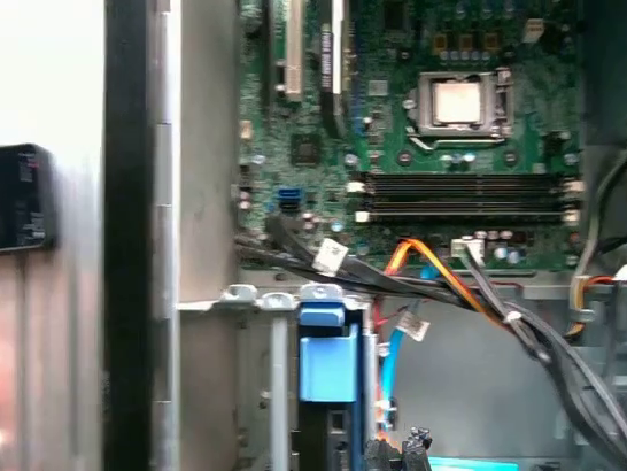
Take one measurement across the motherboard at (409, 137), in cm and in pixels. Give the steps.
Real size ≈ 24.5 cm
Opposite edges: (240, 137), (579, 137)
Size in pixels = 579 - 240 = 339 px
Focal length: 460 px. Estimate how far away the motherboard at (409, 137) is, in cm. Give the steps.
Distance = focal length * real size / size in pixels = 460 * 24.5 / 339 = 33.2 cm
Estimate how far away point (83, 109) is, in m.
0.35
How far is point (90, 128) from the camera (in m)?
0.35
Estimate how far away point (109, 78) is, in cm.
17.1
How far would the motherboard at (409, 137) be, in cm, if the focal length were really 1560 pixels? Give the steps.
Distance = focal length * real size / size in pixels = 1560 * 24.5 / 339 = 112.7 cm
